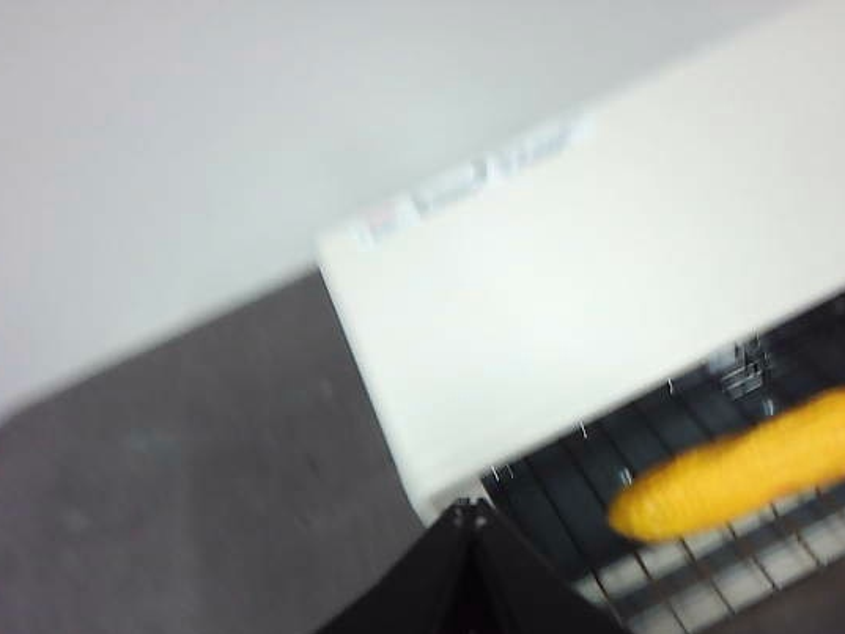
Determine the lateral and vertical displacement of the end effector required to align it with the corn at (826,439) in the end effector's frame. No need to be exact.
right: 17 centimeters, down: 8 centimeters
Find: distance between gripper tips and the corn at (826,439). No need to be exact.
roughly 29 centimeters
